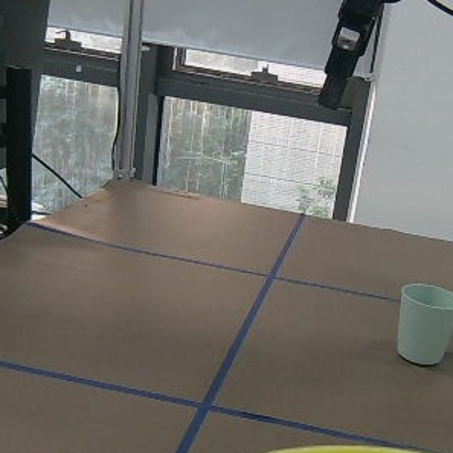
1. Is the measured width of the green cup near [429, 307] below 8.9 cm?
Yes
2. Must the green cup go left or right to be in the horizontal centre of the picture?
Left
